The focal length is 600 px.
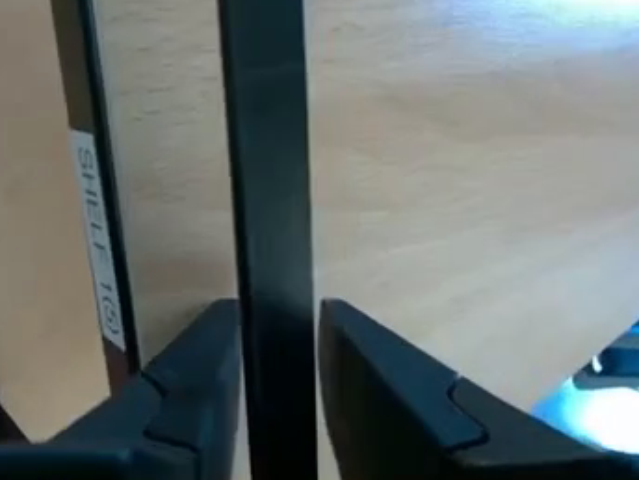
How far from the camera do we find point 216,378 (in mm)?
72

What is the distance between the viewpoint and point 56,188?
0.228 meters

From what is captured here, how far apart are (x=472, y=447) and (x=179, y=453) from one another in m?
0.028

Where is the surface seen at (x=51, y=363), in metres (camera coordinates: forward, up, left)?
(0.245, -0.053, 0.115)

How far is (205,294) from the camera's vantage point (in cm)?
10.2

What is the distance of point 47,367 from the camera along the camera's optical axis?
244mm

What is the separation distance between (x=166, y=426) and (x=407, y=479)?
0.027 m

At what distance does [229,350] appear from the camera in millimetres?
82

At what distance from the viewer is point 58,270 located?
0.779 feet

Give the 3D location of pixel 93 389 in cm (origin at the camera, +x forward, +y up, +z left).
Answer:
(26.3, -6.8, 10.3)

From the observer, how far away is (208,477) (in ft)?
0.205

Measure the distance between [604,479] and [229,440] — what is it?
49 mm

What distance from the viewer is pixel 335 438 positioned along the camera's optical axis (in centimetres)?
9.3

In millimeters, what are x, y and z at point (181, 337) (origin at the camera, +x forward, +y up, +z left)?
(84, -14, 20)

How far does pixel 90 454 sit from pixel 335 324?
62mm

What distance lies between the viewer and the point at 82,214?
239mm

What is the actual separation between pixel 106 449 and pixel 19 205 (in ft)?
0.701
